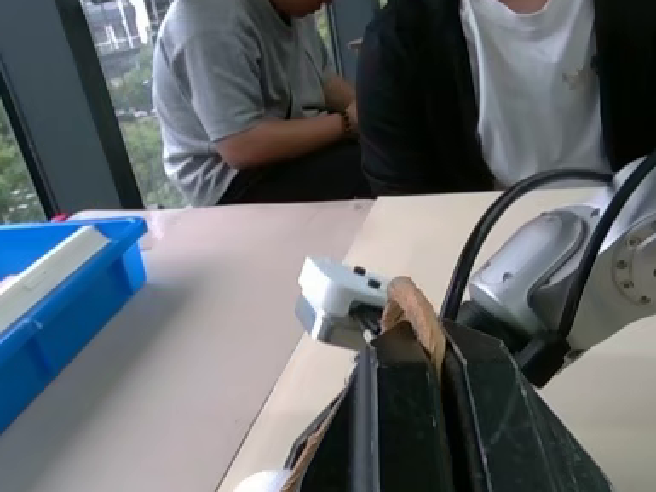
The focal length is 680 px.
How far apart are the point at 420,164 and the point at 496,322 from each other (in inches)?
25.58

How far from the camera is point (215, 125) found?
1.201 metres

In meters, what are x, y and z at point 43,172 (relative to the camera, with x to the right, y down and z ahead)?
(-0.507, -0.128, 1.229)

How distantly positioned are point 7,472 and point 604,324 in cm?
35.9

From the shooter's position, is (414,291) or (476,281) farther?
(476,281)

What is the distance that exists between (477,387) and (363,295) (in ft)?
0.630

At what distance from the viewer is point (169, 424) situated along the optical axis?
42.5 cm

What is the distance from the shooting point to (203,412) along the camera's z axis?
1.411 feet

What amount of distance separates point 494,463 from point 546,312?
8.89 inches

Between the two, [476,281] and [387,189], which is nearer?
[476,281]

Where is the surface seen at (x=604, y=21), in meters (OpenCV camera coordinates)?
(0.353, -0.289, 0.865)

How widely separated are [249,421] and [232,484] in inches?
2.11

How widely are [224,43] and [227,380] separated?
0.845m

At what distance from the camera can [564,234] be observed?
11.18 inches

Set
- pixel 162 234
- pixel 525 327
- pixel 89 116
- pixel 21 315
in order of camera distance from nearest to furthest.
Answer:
1. pixel 525 327
2. pixel 21 315
3. pixel 162 234
4. pixel 89 116

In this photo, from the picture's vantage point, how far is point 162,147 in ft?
4.534

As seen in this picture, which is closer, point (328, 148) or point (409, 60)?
point (409, 60)

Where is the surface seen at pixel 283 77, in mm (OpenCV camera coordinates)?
(-84, -312, 1286)

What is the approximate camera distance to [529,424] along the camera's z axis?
0.218 feet

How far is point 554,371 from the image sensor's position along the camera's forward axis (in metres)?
0.278

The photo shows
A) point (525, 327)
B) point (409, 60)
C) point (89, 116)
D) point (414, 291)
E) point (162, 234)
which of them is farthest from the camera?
point (89, 116)

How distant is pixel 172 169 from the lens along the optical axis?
1.399m

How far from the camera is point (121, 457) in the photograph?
0.406 m
